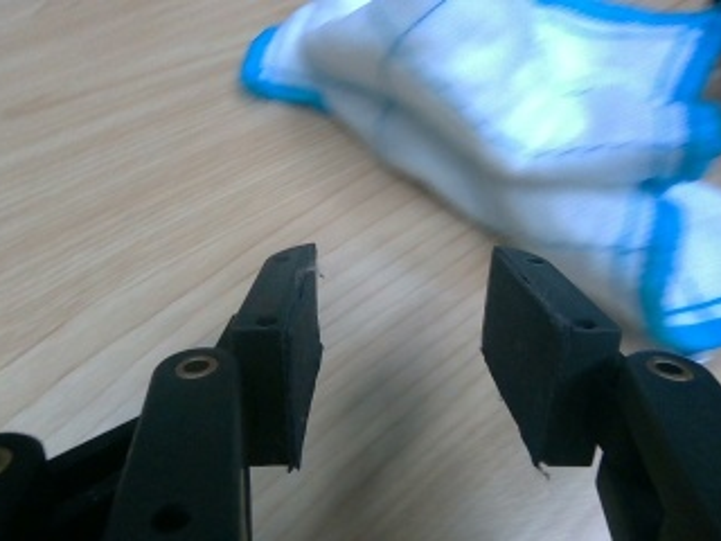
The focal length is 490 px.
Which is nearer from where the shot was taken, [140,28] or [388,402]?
[388,402]

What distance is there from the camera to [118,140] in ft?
0.558

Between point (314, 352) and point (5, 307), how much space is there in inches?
3.83

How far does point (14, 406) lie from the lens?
12.1cm

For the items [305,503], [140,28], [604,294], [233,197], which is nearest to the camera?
[305,503]

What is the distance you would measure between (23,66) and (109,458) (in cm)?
19.0

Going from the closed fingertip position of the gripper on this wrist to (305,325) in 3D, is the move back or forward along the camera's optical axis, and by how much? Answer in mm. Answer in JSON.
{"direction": "back", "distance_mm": 25}

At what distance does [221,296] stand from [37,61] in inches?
5.32

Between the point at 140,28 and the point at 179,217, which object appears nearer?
the point at 179,217

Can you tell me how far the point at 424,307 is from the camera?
0.141 m

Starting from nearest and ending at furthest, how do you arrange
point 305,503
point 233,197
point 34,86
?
point 305,503, point 233,197, point 34,86

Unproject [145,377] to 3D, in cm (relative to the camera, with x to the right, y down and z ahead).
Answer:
(-5.6, 2.8, 12.6)

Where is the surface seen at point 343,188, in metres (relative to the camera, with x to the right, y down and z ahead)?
(-0.006, -0.027, 0.164)

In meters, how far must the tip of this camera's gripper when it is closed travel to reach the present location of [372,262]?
0.037

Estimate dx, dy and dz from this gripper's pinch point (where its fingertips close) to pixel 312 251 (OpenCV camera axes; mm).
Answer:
(-19, -12, -10)

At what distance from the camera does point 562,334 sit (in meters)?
0.073

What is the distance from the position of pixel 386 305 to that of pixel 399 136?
0.189 feet

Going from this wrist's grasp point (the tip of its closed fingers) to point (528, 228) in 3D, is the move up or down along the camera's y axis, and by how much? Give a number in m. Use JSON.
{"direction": "up", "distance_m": 0.020}

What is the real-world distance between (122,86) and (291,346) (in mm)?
157

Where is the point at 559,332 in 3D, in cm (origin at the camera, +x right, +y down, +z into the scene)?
(3.0, 0.9, 7.3)

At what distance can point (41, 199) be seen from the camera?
0.155m

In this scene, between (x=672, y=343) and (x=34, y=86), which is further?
(x=34, y=86)

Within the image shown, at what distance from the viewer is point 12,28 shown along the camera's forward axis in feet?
0.658

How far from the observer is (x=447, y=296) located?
0.472 ft

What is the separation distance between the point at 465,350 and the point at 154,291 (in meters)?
0.089

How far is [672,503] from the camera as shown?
52mm

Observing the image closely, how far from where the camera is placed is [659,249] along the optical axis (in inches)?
5.15
